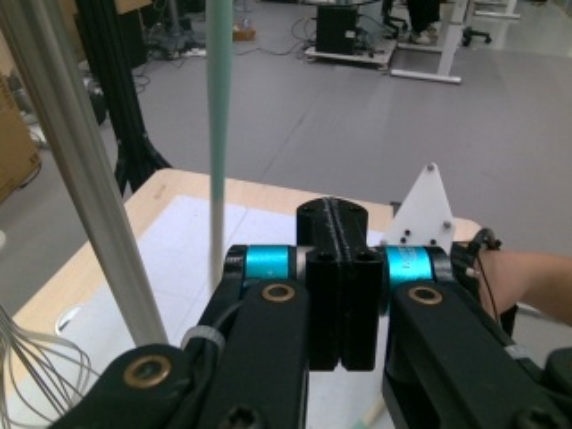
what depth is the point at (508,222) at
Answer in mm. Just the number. 1597
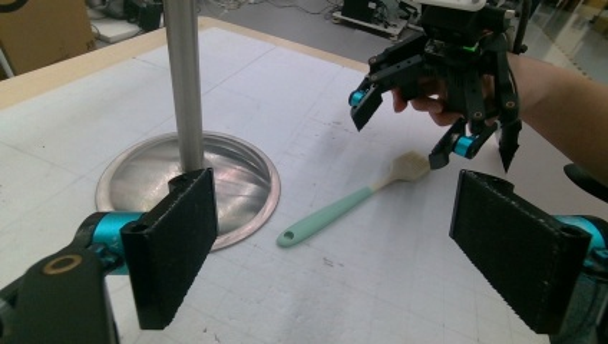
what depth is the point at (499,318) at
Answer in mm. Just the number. 224
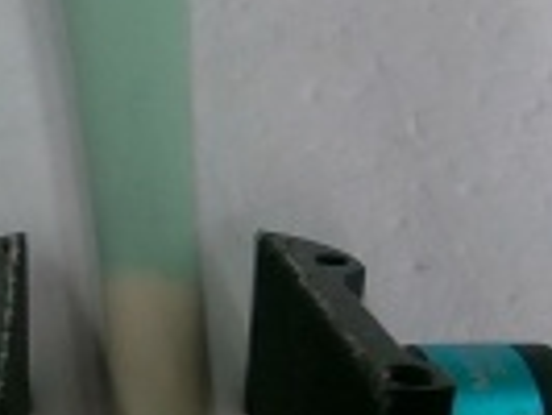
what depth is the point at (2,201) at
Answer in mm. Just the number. 106
